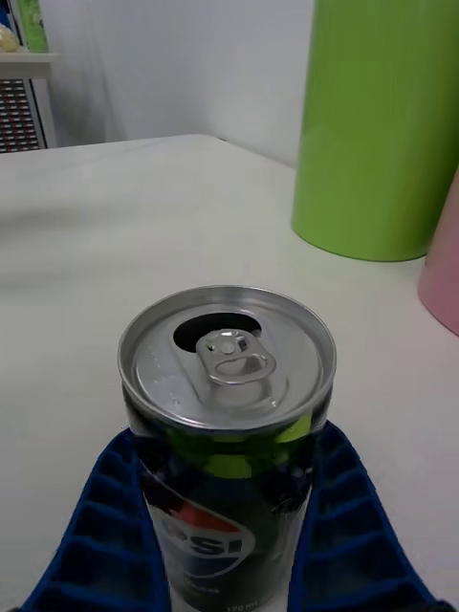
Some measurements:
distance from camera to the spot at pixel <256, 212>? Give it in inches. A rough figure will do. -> Somewhere near 17 in.
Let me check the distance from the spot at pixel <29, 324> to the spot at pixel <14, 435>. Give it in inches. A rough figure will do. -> The distance is about 4 in.
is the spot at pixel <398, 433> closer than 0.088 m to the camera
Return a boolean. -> False
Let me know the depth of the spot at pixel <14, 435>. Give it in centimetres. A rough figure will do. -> It's roughly 19 cm from the lens.
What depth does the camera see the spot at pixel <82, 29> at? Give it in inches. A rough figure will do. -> 49 in or so.
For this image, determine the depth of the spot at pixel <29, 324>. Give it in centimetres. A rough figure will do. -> It's about 26 cm away.
